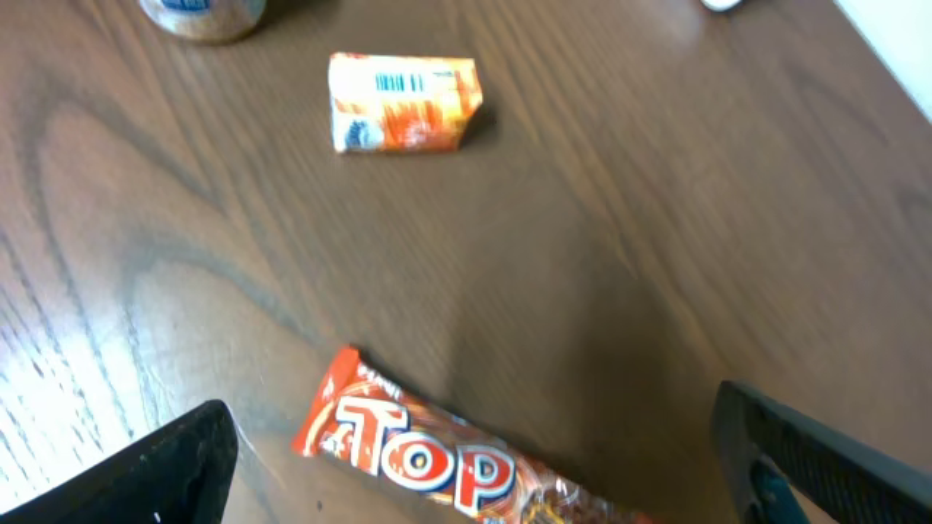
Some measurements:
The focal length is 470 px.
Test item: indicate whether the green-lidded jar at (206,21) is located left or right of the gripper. Left
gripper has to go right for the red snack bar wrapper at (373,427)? No
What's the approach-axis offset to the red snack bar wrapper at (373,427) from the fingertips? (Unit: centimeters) 9.4 centimeters
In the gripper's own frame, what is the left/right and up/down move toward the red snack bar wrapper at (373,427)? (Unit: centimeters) 4.1 centimeters to the left, 8.9 centimeters down
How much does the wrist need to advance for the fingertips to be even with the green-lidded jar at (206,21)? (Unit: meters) 0.200 meters
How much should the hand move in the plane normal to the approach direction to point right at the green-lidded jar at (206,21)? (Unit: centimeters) 13.4 centimeters to the left, 8.3 centimeters up
